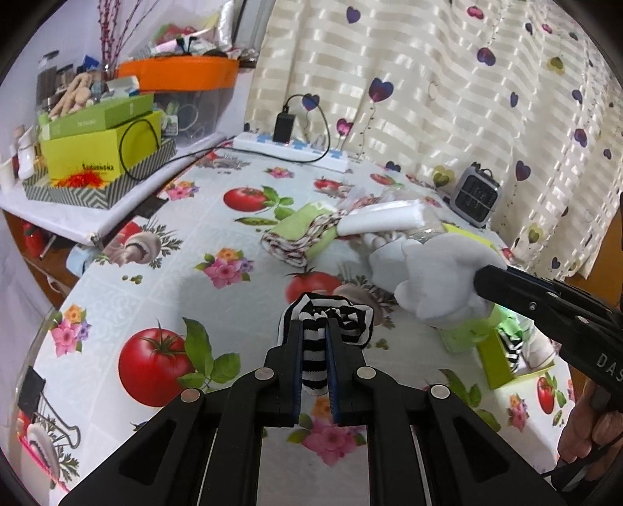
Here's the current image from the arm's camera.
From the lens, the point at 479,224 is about 504 mm away.
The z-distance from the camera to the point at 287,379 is 77 mm.
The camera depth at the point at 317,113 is 519 mm.
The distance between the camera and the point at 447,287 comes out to 113 mm.
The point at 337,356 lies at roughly 90 mm from the camera.
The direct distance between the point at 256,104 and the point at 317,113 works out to 168 mm.
